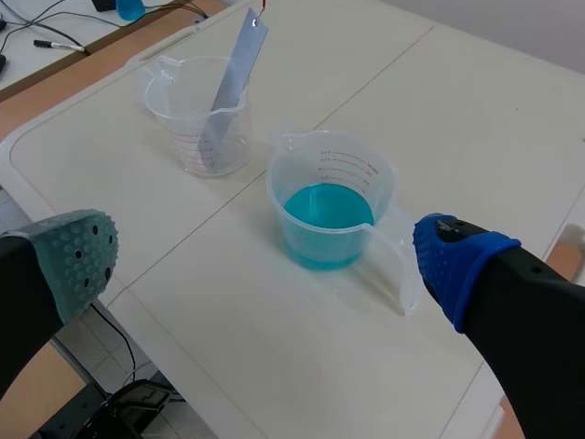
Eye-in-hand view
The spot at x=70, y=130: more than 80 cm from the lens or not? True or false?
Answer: False.
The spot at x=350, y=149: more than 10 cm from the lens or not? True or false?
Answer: True.
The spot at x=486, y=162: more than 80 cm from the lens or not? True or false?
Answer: False.
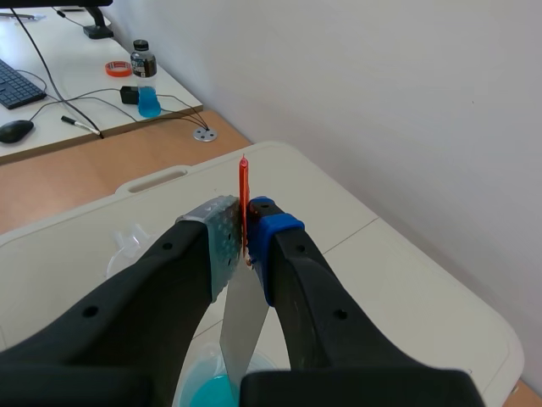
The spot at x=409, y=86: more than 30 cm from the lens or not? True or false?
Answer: True.
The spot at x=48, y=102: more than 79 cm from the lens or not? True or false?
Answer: True.
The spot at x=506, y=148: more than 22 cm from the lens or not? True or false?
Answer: True.
